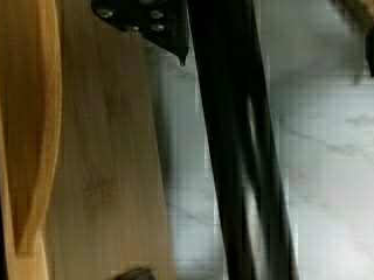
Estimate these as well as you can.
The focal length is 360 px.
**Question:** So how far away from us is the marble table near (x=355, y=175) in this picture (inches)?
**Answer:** 7 inches

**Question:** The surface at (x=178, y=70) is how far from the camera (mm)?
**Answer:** 212 millimetres

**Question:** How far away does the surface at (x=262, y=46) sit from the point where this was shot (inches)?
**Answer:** 8 inches

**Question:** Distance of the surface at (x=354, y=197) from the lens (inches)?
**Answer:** 7 inches

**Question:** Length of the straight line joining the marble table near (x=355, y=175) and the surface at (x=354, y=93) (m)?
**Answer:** 0.04 metres

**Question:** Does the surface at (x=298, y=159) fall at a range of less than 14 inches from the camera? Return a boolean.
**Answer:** True

